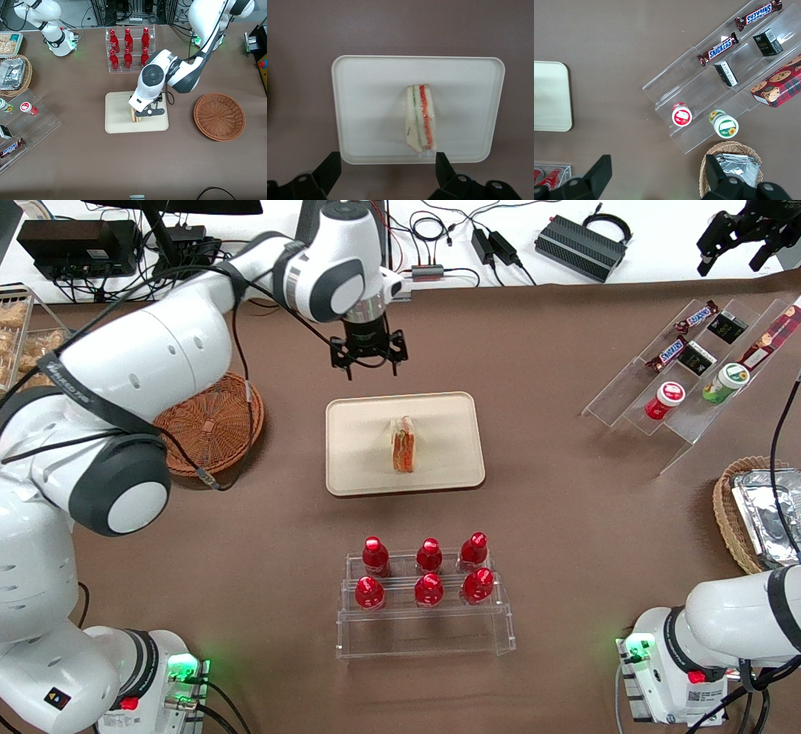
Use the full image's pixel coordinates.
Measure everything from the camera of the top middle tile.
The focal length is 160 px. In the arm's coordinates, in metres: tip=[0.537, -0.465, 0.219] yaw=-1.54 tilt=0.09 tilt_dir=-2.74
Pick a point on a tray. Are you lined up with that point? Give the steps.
Tray: at (371, 87)
Going straight down, the gripper lands at: (392, 101)
Gap right in the picture ≈ -0.047 m
Gap up in the picture ≈ 0.032 m
Picture right, in the arm's axes = (cos(yaw), sin(yaw)) = (cos(-1.54), sin(-1.54)) = (0.031, -1.000)
Picture up, in the arm's axes = (-sin(yaw), cos(yaw)) = (1.000, 0.031)
Move = gap right * picture right + gap up * picture up = -0.047 * (0.031, -1.000) + 0.032 * (1.000, 0.031) = (0.031, 0.048) m
Goal = tip + move = (0.537, -0.465) + (0.031, 0.048) = (0.568, -0.417) m
Distance to move = sqrt(0.031^2 + 0.048^2) = 0.057 m
Lined up (within 0.02 m)? 0.057 >= 0.02, so no
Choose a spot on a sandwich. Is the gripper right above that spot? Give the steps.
Sandwich: at (420, 118)
Going straight down, the gripper lands at: (392, 101)
Gap right in the picture ≈ 0.055 m
Gap up in the picture ≈ -0.023 m
Picture right, in the arm's axes = (cos(yaw), sin(yaw)) = (cos(-1.54), sin(-1.54)) = (0.031, -1.000)
Picture up, in the arm's axes = (-sin(yaw), cos(yaw)) = (1.000, 0.031)
Move = gap right * picture right + gap up * picture up = 0.055 * (0.031, -1.000) + (-0.023) * (1.000, 0.031) = (-0.021, -0.056) m
Goal = tip + move = (0.537, -0.465) + (-0.021, -0.056) = (0.516, -0.521) m
Distance to move = sqrt((-0.021)^2 + (-0.056)^2) = 0.060 m
Lined up (within 0.02 m)? 0.060 >= 0.02, so no
